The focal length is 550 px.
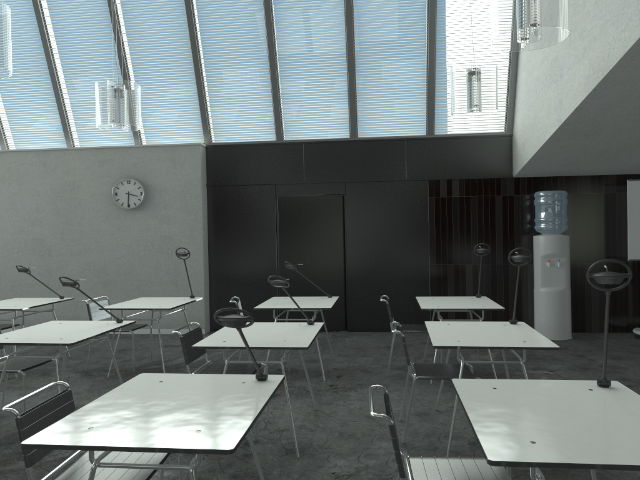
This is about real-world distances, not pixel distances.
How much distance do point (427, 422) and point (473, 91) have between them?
8.10ft

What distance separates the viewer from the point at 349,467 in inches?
123

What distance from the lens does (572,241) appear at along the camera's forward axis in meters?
6.97

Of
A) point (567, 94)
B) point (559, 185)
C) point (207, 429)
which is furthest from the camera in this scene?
point (559, 185)

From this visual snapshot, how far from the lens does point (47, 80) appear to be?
24.6ft

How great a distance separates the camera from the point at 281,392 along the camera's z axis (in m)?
4.61

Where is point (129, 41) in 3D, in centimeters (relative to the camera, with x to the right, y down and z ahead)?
(-247, -257, 716)

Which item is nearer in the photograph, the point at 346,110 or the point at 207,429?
the point at 207,429

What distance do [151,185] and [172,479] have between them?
5.04m

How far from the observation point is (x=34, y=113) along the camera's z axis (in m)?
7.66

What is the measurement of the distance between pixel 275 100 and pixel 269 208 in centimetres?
142

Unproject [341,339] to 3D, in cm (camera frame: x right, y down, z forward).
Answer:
(27, 123, 687)

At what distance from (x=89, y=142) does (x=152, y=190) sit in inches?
47.9

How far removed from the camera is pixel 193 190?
24.1ft

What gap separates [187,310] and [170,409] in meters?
5.40

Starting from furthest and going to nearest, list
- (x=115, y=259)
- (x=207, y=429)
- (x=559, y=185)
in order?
1. (x=115, y=259)
2. (x=559, y=185)
3. (x=207, y=429)

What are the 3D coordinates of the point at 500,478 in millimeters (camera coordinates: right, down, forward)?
(665, 877, 2038)

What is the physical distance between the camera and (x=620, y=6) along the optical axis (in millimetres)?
3860

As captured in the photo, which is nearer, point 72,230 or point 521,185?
point 521,185

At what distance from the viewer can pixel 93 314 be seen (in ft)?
17.9

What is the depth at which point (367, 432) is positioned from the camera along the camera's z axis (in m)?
3.65

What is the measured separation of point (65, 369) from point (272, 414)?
2.64 m
